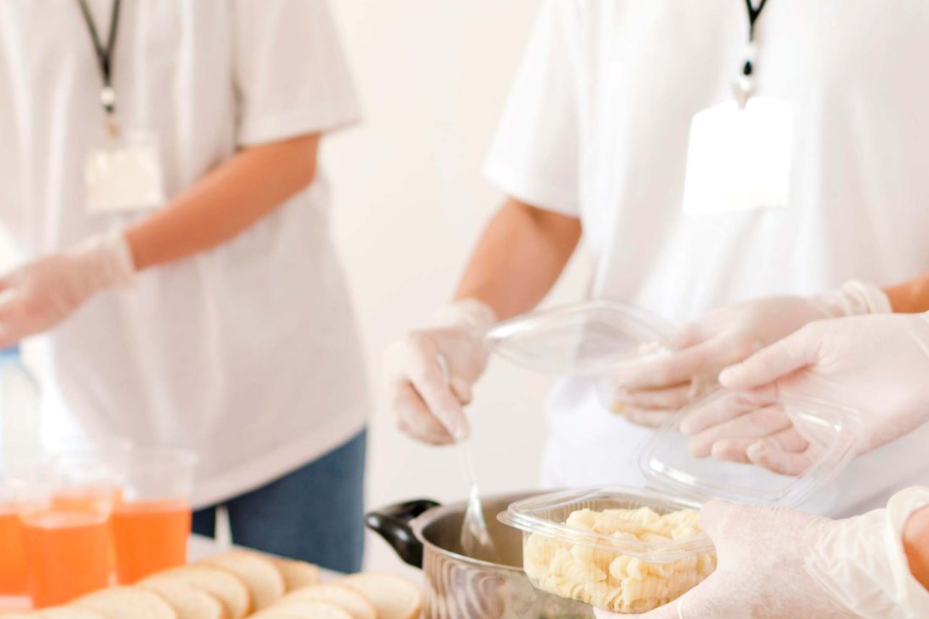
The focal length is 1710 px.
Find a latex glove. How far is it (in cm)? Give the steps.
Location: (791, 579)
Edges: (597, 618), (905, 559)
Size in the image = √((905 - 597)² + (618 - 559)²) = 314 px
True size ≈ 14.9 cm
Depth = focal length · true size / size in the image = 1710 · 14.9 / 314 = 81.1 cm
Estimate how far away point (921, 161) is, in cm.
110.4
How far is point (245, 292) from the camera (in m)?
1.580
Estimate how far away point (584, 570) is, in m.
0.882
